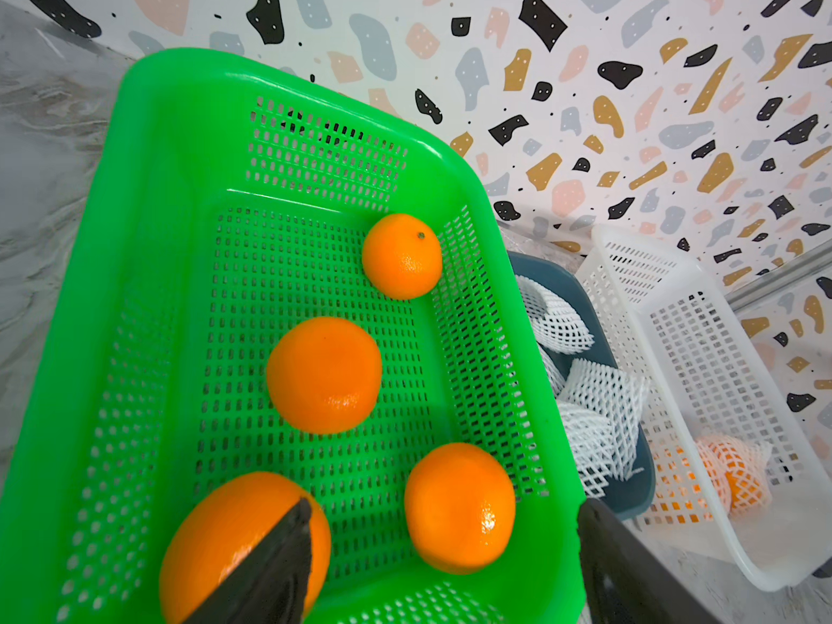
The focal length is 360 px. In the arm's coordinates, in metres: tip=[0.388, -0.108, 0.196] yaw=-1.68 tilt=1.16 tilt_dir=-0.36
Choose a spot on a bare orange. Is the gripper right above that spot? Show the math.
Bare orange: at (323, 373)
Spot straight below the gripper: (302, 560)
Error right in the picture: about -0.021 m, after correcting for the viewing angle (in raw pixels, the point is right of the landing spot)
Error up in the picture: about 0.086 m
Picture right, in the arm's axes = (cos(yaw), sin(yaw)) = (cos(-1.68), sin(-1.68)) = (-0.109, -0.994)
Picture up, in the arm's axes = (-sin(yaw), cos(yaw)) = (0.994, -0.109)
Move = error right * picture right + error up * picture up = -0.021 * (-0.109, -0.994) + 0.086 * (0.994, -0.109) = (0.088, 0.012) m
Target = tip + move = (0.388, -0.108) + (0.088, 0.012) = (0.476, -0.096) m
Distance to move = sqrt(0.088^2 + 0.012^2) = 0.089 m
Lined up (within 0.02 m)? 0.089 >= 0.02, so no
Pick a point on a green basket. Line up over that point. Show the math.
Green basket: at (252, 172)
Spot straight below the gripper: (302, 560)
Error right in the picture: about -0.104 m
Error up in the picture: about 0.249 m
Picture right, in the arm's axes = (cos(yaw), sin(yaw)) = (cos(-1.68), sin(-1.68)) = (-0.109, -0.994)
Picture up, in the arm's axes = (-sin(yaw), cos(yaw)) = (0.994, -0.109)
Move = error right * picture right + error up * picture up = -0.104 * (-0.109, -0.994) + 0.249 * (0.994, -0.109) = (0.259, 0.076) m
Target = tip + move = (0.388, -0.108) + (0.259, 0.076) = (0.647, -0.032) m
Distance to move = sqrt(0.259^2 + 0.076^2) = 0.270 m
Lined up before the move (within 0.02 m)? 0.270 >= 0.02, so no
